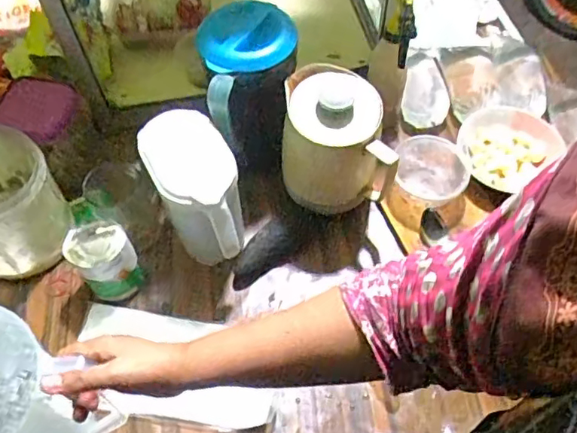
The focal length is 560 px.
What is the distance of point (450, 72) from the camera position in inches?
36.34

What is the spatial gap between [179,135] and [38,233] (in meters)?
0.234

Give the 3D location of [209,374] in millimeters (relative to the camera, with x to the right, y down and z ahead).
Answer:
(-66, 132, 473)

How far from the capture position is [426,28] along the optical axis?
3.595ft

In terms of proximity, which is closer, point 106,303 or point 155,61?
point 106,303

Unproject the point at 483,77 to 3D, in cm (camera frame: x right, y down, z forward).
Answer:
(32.3, -23.0, 90.3)

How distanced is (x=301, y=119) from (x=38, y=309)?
0.437 meters

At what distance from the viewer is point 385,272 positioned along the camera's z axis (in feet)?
1.501

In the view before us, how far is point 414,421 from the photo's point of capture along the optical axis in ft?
2.208

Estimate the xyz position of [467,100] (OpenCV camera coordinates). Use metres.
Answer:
(0.280, -0.181, 0.855)

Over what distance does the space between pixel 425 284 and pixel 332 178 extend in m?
0.379

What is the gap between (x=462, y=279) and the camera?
35.0 centimetres

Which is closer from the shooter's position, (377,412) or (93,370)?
(93,370)

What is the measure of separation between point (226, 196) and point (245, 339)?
0.226 meters

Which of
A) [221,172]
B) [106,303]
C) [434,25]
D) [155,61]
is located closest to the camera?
[221,172]

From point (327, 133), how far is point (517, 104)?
366 millimetres

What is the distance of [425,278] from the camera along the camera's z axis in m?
0.403

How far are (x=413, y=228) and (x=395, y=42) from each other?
0.869 feet

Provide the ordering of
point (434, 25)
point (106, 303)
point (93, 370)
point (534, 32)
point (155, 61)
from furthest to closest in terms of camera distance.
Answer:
point (534, 32) → point (434, 25) → point (155, 61) → point (106, 303) → point (93, 370)

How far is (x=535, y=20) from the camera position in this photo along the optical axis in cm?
181.4

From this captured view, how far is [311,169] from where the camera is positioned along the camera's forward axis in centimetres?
75.5

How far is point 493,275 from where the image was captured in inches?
11.87

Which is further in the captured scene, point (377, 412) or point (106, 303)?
point (106, 303)
